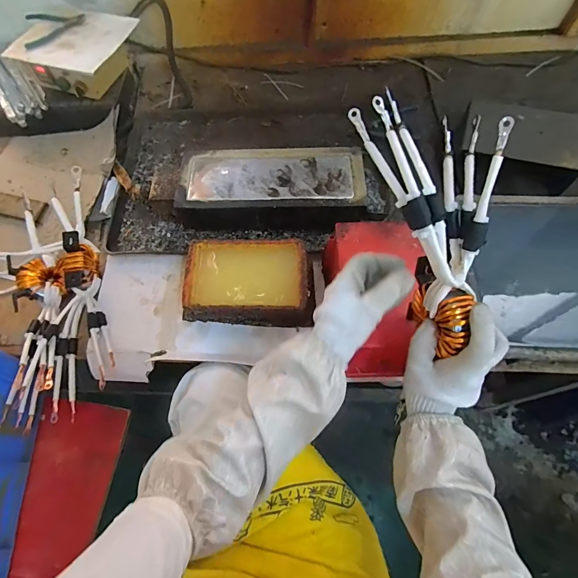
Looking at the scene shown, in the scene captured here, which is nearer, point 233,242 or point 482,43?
point 233,242

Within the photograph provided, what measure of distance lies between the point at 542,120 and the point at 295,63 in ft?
1.919

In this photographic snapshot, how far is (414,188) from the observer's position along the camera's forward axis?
373mm

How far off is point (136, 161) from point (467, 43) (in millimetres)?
872

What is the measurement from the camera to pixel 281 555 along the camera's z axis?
0.429 m

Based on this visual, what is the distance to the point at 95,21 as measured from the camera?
0.788 meters

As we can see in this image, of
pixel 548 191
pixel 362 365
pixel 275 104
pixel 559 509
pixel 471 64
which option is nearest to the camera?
pixel 362 365

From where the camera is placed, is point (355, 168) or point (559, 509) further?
point (559, 509)

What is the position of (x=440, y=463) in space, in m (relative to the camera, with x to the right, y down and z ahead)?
(0.152, 0.177, 0.388)

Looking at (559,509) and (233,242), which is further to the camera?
(559,509)

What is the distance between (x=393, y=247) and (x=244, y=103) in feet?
1.889

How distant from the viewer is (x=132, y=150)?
31.12 inches

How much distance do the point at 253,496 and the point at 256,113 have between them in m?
0.796

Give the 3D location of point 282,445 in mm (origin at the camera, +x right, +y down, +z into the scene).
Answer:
(-9, 164, 385)

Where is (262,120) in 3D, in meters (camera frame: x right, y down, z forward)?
(-0.066, -0.397, 0.843)

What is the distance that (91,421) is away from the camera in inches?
24.61

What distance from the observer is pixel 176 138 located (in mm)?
826

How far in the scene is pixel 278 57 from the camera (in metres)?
0.946

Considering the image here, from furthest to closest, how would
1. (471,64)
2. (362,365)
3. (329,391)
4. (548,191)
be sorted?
1. (471,64)
2. (548,191)
3. (362,365)
4. (329,391)

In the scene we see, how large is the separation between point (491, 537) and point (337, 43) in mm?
1038

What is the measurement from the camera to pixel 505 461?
1269 millimetres

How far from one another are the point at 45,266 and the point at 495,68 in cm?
115.5

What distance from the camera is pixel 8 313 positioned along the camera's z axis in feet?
2.151
